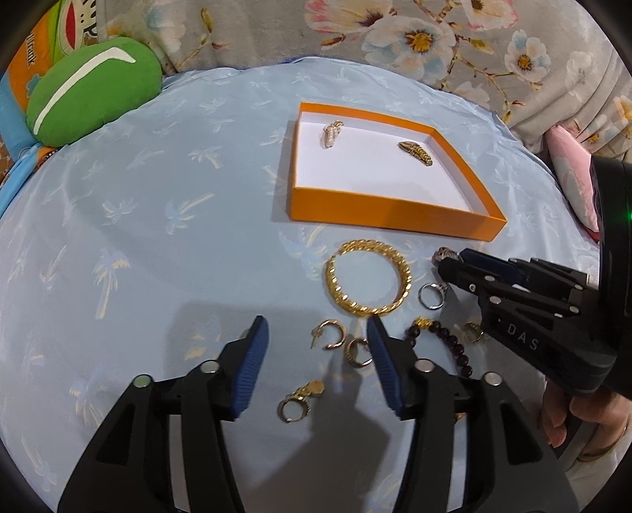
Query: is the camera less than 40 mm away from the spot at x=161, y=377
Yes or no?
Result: No.
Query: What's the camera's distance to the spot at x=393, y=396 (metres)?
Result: Around 0.066 m.
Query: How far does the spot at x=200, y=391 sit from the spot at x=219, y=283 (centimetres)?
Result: Around 9.0 cm.
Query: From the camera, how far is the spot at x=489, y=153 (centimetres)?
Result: Around 34.8 cm.
